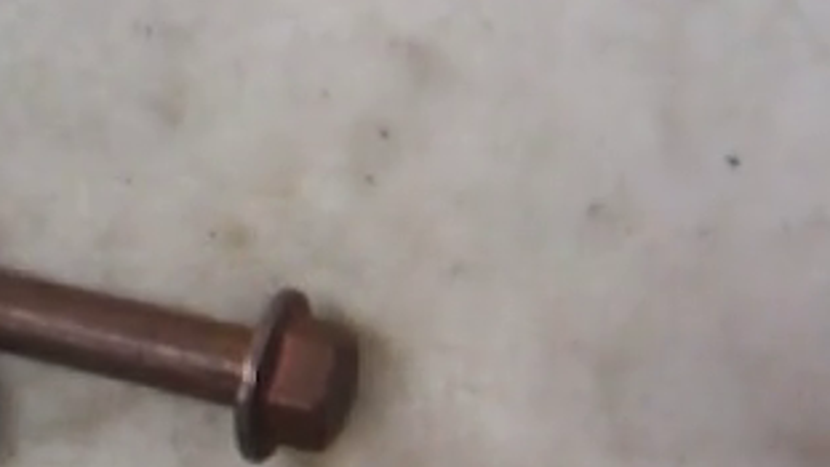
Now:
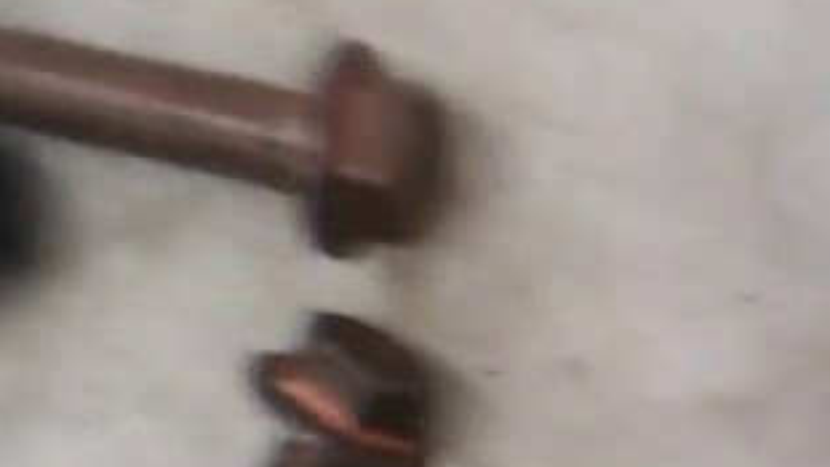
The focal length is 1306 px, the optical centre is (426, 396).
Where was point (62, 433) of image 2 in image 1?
out of view
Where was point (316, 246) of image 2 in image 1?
[241, 451]
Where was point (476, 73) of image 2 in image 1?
[380, 306]
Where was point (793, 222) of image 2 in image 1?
[638, 437]
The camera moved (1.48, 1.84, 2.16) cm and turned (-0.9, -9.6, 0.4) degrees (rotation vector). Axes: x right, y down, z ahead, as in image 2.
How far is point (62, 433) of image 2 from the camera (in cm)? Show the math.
Match in image 1: out of view, so can't triangulate
Depth ≈ 14.2 cm
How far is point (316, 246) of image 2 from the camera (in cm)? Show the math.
Match in image 1: (241, 451)
Lens distortion: small
Corrected for the turn = (241, 451) rotated by (0.9, 9.6, -0.4) degrees = (461, 431)
Parallax in y = 431 - 246 = 185 px
Pixels from centre = 431 - 396 = 35 px
Depth = (focal length · move down - pixels from centre · move ahead) / parallax = (1306 · 1.84 - 35 · 2.16) / 185 = (2403.04 - 75.6) / 185 = 2327.44 / 185 = 12.6 cm
